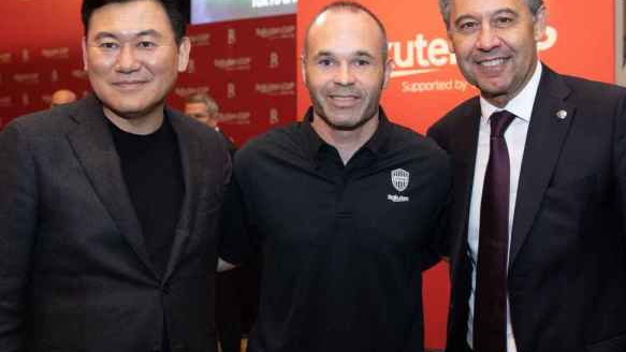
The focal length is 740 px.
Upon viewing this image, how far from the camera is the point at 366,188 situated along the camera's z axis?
1.75 metres

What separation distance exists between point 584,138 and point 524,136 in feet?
0.52

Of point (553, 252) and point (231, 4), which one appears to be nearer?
point (553, 252)

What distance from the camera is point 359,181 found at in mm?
1754

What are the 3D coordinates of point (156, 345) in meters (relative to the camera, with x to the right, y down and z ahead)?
(-0.33, 0.36, 1.60)

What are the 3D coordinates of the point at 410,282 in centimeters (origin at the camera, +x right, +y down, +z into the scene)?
(24, 26, 178)

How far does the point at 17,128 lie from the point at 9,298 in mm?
352

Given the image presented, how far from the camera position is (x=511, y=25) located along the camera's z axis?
178cm

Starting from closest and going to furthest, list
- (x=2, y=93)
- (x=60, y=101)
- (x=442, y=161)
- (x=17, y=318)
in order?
(x=17, y=318)
(x=442, y=161)
(x=60, y=101)
(x=2, y=93)

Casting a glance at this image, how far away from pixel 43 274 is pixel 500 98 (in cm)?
114

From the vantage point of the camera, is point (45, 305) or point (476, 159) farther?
point (476, 159)

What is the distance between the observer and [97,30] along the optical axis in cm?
167

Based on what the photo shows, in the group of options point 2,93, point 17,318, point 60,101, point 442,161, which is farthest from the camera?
point 2,93

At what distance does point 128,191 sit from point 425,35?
253 centimetres

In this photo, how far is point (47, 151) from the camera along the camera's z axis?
1576 mm

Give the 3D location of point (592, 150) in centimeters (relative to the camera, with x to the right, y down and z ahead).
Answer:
(64, -6, 168)

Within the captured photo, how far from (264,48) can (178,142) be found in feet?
17.7

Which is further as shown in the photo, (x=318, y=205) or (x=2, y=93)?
(x=2, y=93)

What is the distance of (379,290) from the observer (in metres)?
1.71

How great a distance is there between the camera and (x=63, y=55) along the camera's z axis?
28.7 feet

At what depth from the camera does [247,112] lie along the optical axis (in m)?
7.26

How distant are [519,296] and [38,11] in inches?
334

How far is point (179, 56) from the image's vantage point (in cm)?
178
